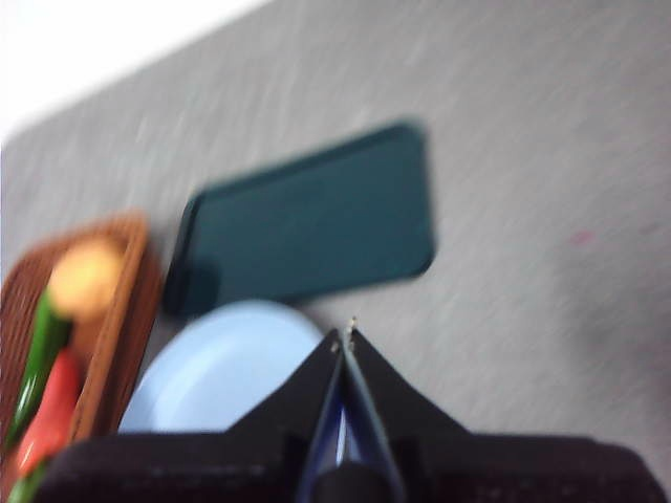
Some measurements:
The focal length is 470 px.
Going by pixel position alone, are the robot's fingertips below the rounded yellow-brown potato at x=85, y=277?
Yes
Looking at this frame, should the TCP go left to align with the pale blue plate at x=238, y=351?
Yes
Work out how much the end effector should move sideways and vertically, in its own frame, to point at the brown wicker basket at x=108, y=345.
Left: 18.6 centimeters / down: 13.4 centimeters
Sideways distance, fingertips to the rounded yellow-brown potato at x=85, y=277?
Left: 23.1 centimeters
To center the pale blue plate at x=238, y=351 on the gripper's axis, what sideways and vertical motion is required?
Left: 8.5 centimeters / down: 14.2 centimeters
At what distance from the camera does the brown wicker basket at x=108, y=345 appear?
37.6 centimeters
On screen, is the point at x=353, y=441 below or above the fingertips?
Below
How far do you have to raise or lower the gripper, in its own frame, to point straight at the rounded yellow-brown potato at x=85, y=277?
Down: 10.4 centimeters
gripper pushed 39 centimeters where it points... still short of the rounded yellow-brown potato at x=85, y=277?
No
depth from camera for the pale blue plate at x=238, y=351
38.1 centimeters
